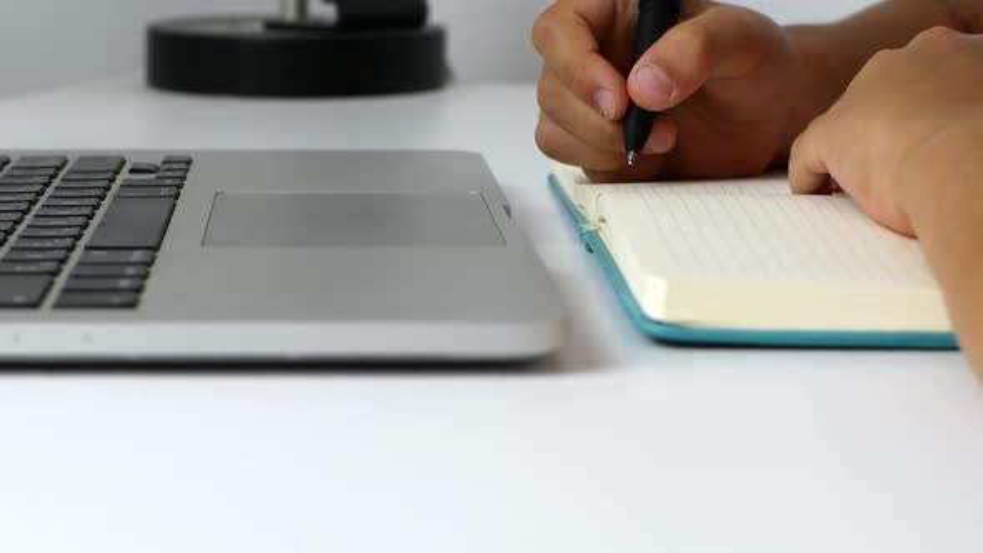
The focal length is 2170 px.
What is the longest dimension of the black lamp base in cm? 14.3
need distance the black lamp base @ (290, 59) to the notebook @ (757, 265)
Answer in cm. 53.4
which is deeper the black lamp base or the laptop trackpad black lamp base
